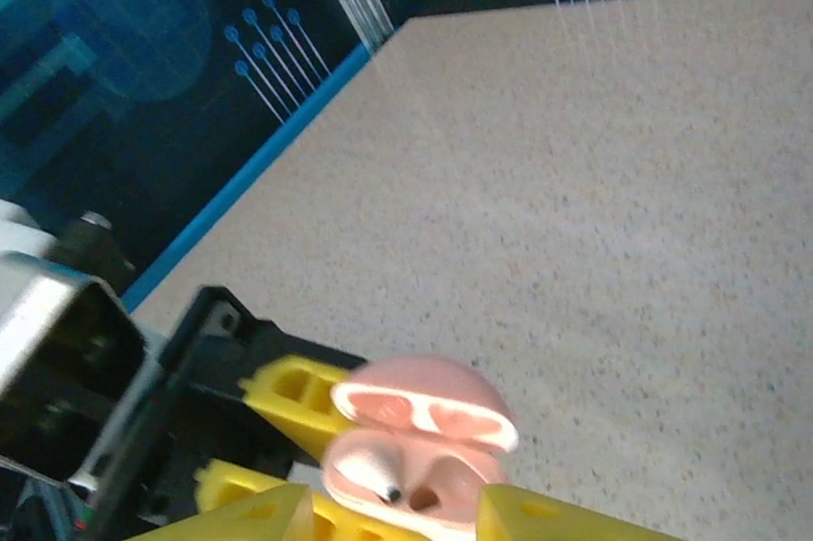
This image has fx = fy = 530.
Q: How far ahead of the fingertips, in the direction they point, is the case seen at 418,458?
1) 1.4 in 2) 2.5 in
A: 1
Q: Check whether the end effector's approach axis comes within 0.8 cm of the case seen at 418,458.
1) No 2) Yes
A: 1
